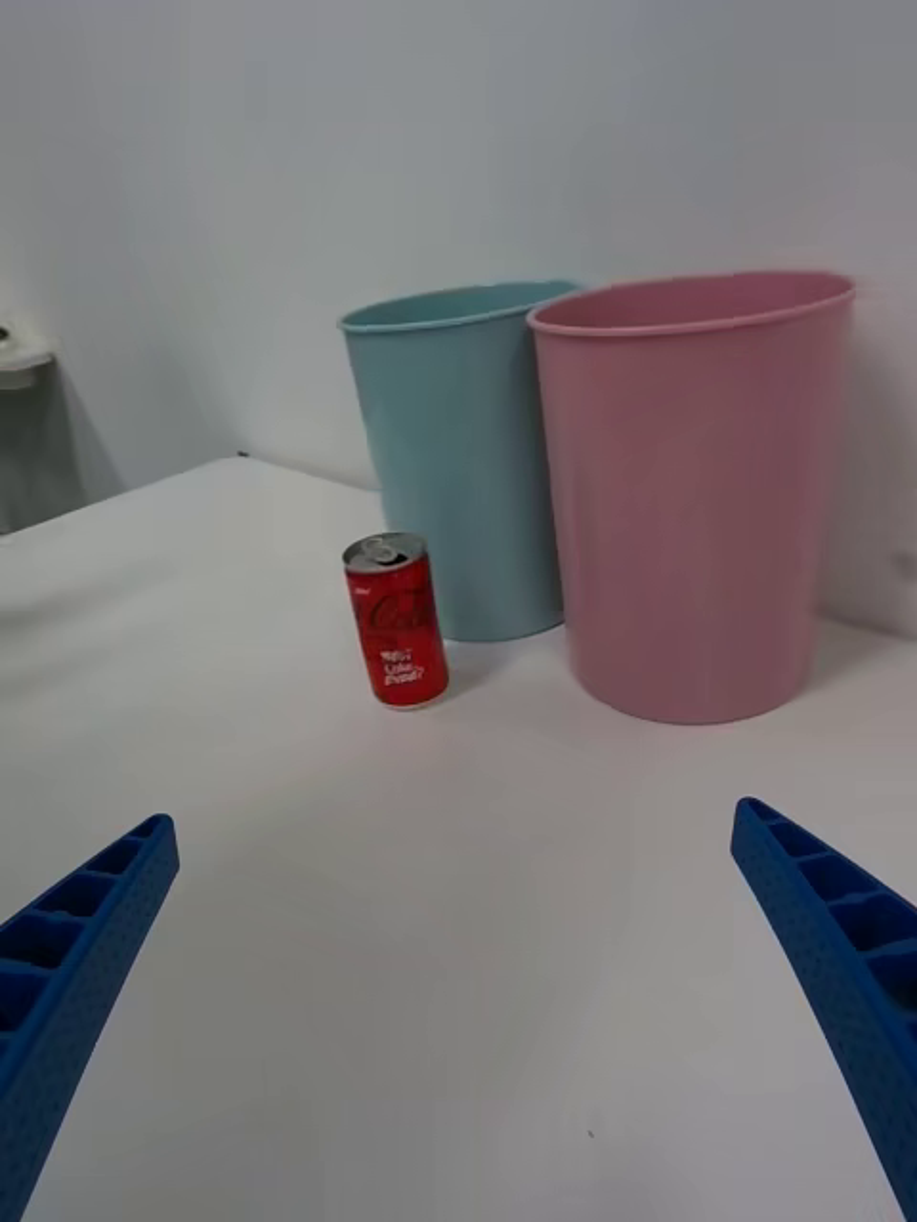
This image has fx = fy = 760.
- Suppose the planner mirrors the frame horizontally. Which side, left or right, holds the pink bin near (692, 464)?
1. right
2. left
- 2
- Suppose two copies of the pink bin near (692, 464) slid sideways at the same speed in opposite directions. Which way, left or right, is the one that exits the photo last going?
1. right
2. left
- 2
